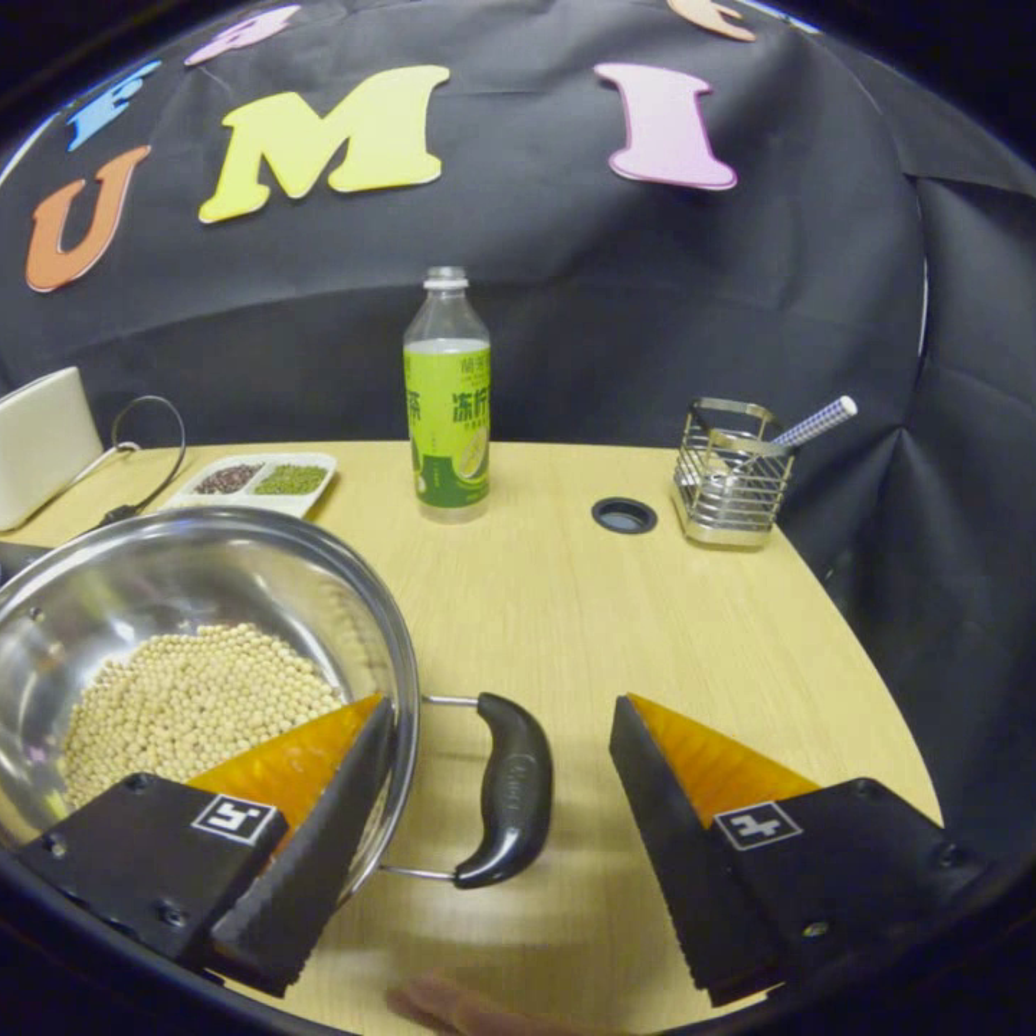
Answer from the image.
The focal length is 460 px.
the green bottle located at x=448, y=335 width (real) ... 5.8 centimetres
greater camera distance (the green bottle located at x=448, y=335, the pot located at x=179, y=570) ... the green bottle
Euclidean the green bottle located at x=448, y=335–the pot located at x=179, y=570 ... 24.4 centimetres
